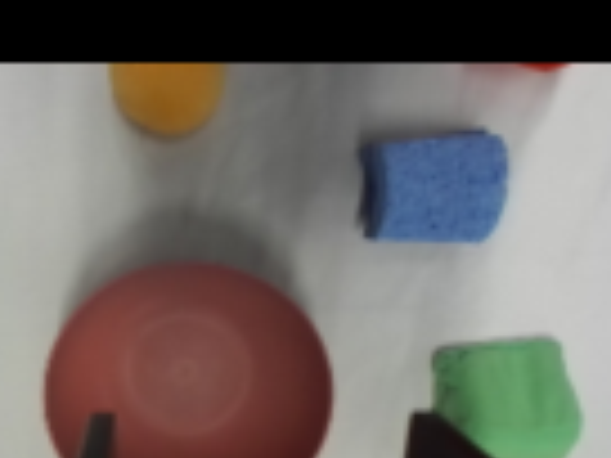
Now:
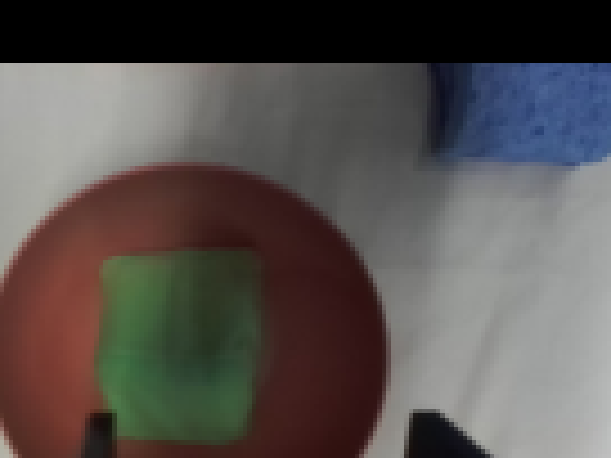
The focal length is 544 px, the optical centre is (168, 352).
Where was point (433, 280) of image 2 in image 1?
[367, 320]
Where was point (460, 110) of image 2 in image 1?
[380, 210]
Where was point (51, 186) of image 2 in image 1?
[73, 254]
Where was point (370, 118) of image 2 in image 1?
[318, 202]
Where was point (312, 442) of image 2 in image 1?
[279, 445]
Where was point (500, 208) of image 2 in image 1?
[415, 267]
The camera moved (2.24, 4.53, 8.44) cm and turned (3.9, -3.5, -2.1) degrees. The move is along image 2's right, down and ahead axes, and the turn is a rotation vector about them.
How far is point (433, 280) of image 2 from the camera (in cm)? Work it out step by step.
Match in image 1: (367, 320)
Lens distortion: small
Without the rotation = (367, 320) rotated by (-3.9, 3.5, 2.1) degrees = (406, 365)
Shift in y = 365 - 280 = 85 px
Pixels from centre = 365 - 352 = 13 px
Depth = (focal length × move down - pixels from centre × move ahead) / shift = (544 × 4.53 - 13 × 8.44) / 85 = (2464.32 - 109.72) / 85 = 2354.6 / 85 = 27.7 cm
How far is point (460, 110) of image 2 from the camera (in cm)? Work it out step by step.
Match in image 1: (380, 210)
Lens distortion: small
Without the rotation = (380, 210) rotated by (-3.9, 3.5, 2.1) degrees = (420, 254)
Shift in y = 254 - 110 = 144 px
Pixels from centre = 254 - 352 = -98 px
Depth = (focal length × move down - pixels from centre × move ahead) / shift = (544 × 4.53 - (-98) × 8.44) / 144 = (2464.32 - (-827.12)) / 144 = 3291.44 / 144 = 22.9 cm
